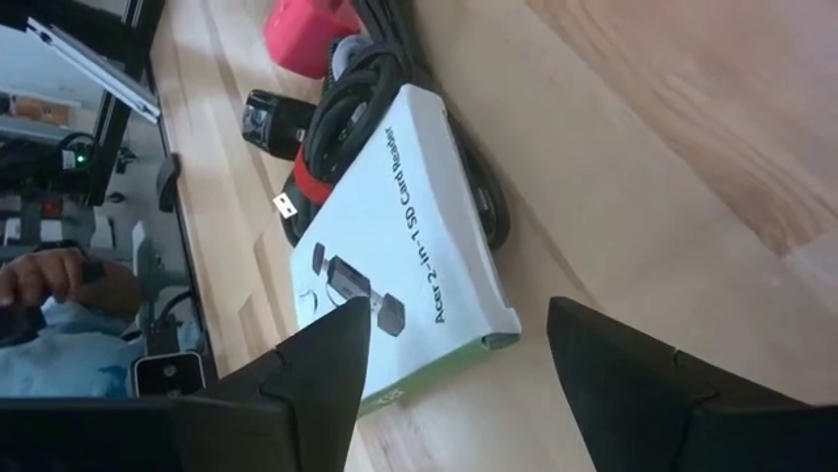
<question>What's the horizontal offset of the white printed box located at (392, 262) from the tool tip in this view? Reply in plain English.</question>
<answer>For the fingers to line up with the white printed box located at (392, 262), the hand should shift 19 mm to the left.</answer>
